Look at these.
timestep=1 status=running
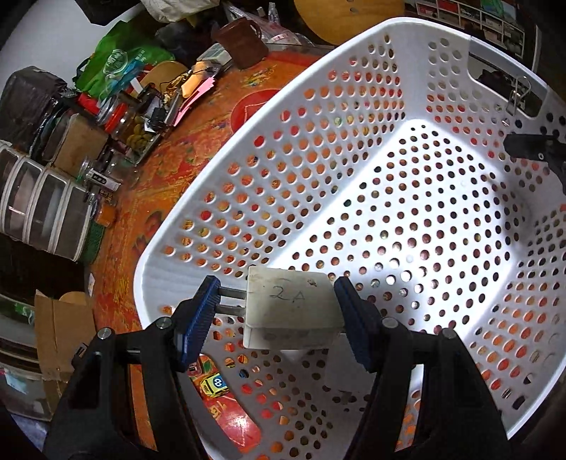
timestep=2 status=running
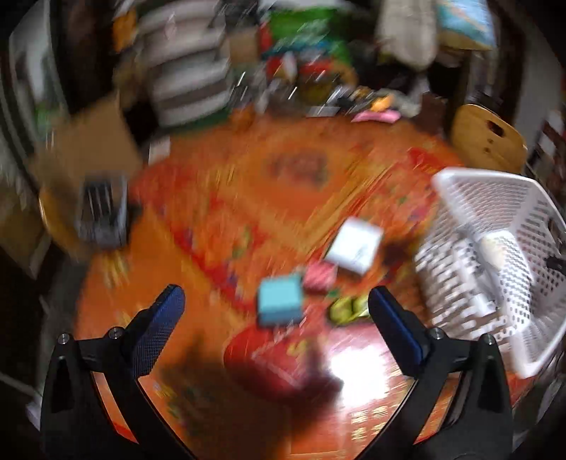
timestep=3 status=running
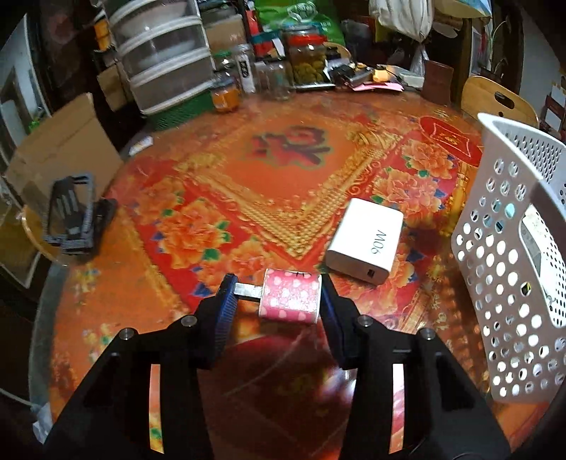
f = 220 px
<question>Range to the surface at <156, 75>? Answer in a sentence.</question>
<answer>Its depth is about 38 centimetres.</answer>
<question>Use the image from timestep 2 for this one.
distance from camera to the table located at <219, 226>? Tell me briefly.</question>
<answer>About 31 centimetres.</answer>
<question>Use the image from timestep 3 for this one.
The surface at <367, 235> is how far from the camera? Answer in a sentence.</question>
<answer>Its depth is about 16 centimetres.</answer>
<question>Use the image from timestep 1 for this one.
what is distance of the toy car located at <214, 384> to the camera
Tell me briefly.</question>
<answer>Roughly 18 centimetres from the viewpoint.</answer>
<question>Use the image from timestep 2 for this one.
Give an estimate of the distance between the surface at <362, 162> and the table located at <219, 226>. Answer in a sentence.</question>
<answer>It's about 30 centimetres.</answer>
